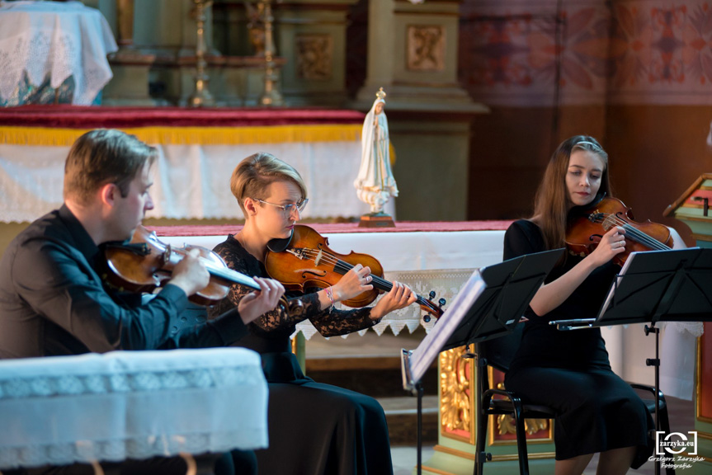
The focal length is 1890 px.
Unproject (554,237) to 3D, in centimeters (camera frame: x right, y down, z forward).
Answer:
(69, 0, 653)

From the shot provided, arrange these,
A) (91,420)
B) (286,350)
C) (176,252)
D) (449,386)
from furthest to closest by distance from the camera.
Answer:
(449,386) > (286,350) > (176,252) > (91,420)

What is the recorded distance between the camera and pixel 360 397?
546 cm

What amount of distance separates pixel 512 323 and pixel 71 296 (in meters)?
1.94

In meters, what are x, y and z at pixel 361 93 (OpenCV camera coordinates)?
(0.04, -1.04, 13.61)

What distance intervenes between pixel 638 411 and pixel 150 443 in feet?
9.23

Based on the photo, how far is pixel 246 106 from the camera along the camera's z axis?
12.2 metres

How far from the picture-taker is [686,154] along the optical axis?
1338 centimetres

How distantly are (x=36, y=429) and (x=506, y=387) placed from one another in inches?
126

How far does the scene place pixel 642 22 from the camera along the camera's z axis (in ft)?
46.8

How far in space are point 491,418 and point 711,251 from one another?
75.5 inches

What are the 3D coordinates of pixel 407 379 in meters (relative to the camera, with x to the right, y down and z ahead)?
(0.13, 0.37, 4.89)

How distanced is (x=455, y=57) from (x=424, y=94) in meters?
0.44

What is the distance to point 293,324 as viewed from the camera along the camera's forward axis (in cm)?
562

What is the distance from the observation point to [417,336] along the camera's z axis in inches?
412

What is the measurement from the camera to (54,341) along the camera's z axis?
420 centimetres

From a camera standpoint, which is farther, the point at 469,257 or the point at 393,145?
the point at 393,145

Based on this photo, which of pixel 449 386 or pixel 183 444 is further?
pixel 449 386

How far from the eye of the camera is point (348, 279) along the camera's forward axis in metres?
5.72

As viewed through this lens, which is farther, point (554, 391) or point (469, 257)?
point (469, 257)

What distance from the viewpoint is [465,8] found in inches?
593

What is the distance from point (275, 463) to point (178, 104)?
24.2 ft

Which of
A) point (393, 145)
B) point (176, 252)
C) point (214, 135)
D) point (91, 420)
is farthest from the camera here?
point (393, 145)
